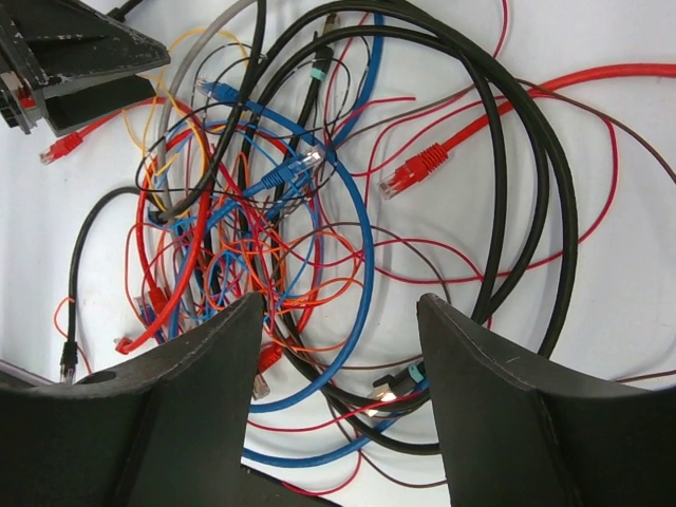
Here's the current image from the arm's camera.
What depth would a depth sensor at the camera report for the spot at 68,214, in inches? 16.2
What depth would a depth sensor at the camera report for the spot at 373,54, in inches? 10.2
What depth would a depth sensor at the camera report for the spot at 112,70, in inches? 9.8
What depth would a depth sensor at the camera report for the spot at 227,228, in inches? 12.1
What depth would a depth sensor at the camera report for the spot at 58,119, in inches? 11.7
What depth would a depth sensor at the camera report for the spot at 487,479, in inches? 3.1
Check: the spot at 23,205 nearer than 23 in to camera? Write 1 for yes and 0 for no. 1
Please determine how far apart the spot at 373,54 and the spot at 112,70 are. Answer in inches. 6.3
